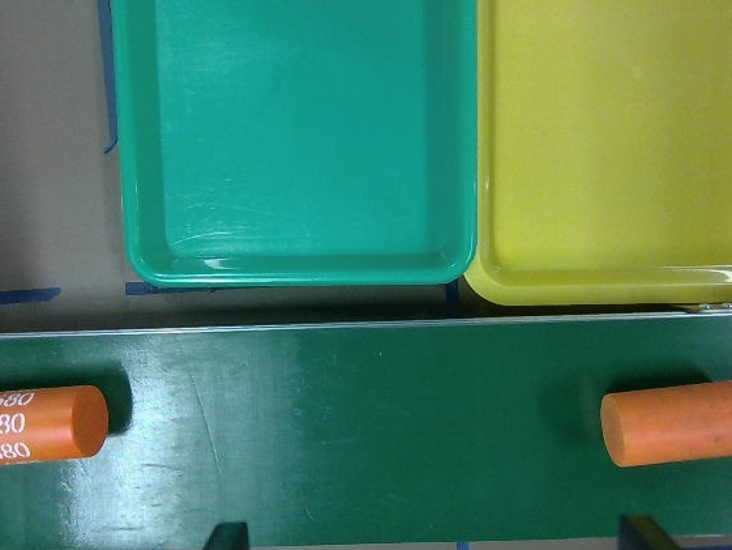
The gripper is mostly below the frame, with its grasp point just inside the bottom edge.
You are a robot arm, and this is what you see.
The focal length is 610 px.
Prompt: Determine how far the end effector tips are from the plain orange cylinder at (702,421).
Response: around 288 mm

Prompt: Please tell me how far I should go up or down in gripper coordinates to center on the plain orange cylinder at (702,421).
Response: 34 mm down

